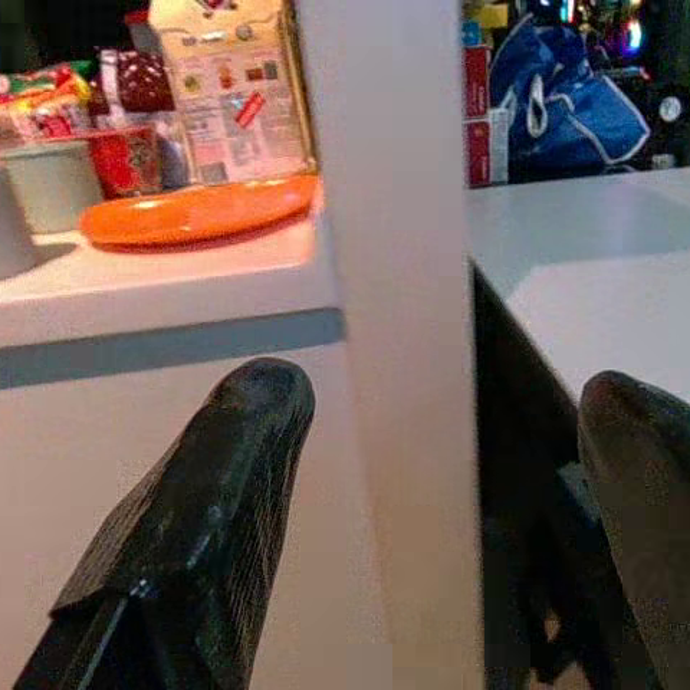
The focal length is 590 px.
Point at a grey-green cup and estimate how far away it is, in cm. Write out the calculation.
Position in the image: (52, 180)
Opposite edges: (41, 144), (70, 228)
Span in pixels = √((70 − 41)² + (228 − 144)²) = 89 px
Real span ≈ 8.0 cm
Distance from the camera = focal length × real span / span in pixels = 590 × 8.0 / 89 = 53.0 cm
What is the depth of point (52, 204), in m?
0.561
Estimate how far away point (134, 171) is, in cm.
65.7
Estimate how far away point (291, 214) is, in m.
0.500
